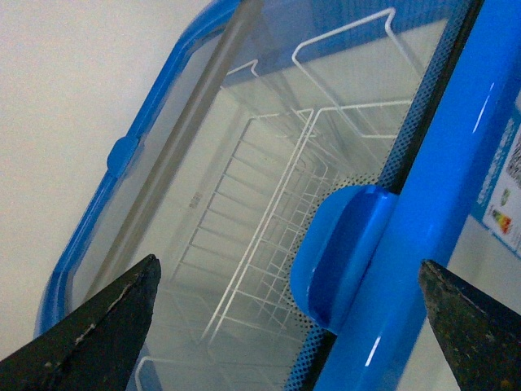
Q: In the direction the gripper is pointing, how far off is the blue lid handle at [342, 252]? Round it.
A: 5 centimetres
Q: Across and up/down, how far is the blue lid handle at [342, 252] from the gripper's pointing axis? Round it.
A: right: 3 centimetres / down: 4 centimetres
